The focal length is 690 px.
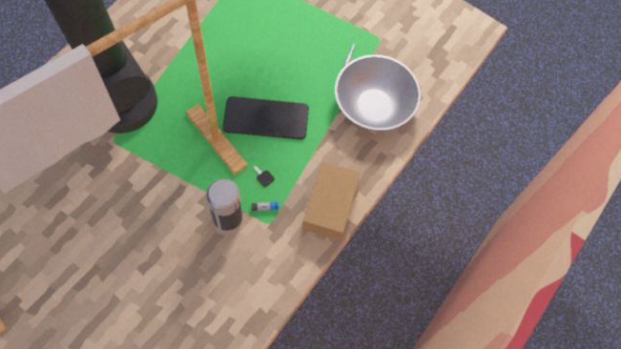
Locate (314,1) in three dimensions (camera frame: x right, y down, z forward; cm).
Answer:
(0.8, -36.8, 144.6)

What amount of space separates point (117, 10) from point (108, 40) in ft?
1.935

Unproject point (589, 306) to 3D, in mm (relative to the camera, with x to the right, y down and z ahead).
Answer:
(857, 405, 2073)

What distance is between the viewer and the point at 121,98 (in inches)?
47.72

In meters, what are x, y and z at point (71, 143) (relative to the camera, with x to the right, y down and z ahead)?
(-0.336, -0.044, 0.980)

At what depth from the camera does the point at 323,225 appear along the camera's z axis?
3.946ft

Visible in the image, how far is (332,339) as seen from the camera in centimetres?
200.4

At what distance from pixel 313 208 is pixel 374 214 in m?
0.968

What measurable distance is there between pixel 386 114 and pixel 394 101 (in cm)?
3.4

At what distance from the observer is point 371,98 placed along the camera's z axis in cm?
135.5

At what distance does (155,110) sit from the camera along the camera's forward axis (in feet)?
4.339

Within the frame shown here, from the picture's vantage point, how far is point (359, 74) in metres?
1.355

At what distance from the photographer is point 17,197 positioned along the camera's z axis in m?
1.249

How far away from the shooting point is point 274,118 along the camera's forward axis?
4.343 feet

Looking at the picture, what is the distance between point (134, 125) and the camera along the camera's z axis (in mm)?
1287

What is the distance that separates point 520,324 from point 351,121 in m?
0.653
